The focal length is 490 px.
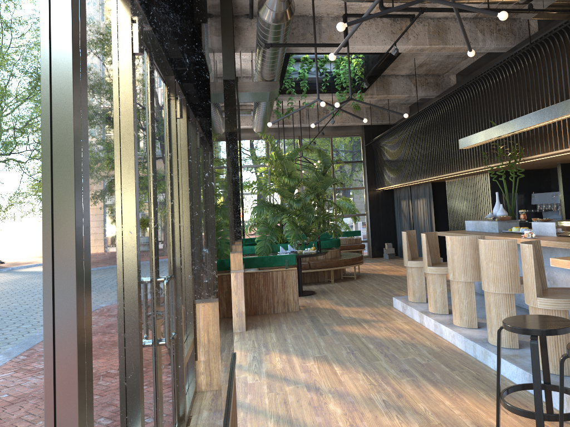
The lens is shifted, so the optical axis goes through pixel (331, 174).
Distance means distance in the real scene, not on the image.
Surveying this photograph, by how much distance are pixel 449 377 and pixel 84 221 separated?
3.59m

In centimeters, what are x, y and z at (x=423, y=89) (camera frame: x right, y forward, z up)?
(207, 1124, 193)

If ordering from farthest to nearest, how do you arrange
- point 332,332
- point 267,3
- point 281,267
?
point 281,267
point 332,332
point 267,3

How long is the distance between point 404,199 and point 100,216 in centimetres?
1264

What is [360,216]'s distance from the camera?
15075mm

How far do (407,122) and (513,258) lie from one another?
298 inches

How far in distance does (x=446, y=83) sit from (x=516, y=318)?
880 centimetres

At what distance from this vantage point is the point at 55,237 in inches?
54.4

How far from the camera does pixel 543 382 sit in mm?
3292

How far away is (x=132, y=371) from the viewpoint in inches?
57.0

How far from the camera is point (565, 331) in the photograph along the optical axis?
290 cm

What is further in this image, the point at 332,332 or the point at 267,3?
the point at 332,332

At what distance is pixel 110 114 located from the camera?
1.50 m

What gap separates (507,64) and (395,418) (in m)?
5.39

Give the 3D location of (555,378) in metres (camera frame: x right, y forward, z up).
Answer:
(1.63, 3.61, -1.50)

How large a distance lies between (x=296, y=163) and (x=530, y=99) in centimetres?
794

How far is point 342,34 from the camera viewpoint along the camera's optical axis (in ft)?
24.9

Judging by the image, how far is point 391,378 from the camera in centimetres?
424

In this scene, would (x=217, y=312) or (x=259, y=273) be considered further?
(x=259, y=273)

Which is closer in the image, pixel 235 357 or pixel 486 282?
pixel 235 357

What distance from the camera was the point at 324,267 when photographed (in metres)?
9.93

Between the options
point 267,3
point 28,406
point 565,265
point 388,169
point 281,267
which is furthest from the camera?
point 388,169

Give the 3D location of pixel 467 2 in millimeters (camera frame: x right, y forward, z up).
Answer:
(1391, 5095, 1770)
